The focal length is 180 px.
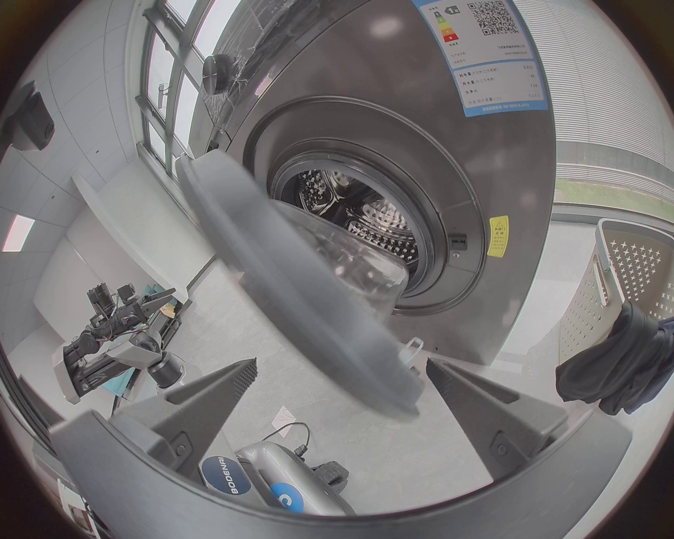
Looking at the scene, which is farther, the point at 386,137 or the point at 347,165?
the point at 347,165

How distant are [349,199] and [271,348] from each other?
2.697 feet

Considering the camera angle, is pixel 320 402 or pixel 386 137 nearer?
pixel 386 137

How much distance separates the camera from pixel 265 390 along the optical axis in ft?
2.350

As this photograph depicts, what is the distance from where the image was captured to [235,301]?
59.69 inches

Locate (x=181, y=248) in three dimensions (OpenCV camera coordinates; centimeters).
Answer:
(-265.2, -36.2, 252.2)

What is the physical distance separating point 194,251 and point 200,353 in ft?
7.638

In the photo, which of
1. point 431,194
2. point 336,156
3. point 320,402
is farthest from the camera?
point 320,402

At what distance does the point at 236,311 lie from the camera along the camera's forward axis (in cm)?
137.5

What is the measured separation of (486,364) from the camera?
388 mm

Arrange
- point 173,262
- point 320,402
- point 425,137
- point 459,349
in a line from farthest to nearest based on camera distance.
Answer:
1. point 173,262
2. point 320,402
3. point 459,349
4. point 425,137

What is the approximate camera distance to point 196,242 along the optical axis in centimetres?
277.7

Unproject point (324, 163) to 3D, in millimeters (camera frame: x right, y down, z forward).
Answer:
(-16, -132, 207)

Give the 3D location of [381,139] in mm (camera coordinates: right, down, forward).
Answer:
(42, -124, 149)

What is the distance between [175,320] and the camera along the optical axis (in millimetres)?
1836

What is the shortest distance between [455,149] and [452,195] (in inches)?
1.89

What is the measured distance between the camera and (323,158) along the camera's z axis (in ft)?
0.661

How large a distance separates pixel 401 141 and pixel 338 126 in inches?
2.57

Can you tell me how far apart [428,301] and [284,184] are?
328 mm

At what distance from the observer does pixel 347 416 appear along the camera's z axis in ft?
1.635

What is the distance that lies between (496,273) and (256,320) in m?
1.260

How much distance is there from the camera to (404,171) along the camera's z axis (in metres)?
0.167

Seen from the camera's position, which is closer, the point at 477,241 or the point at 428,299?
the point at 477,241
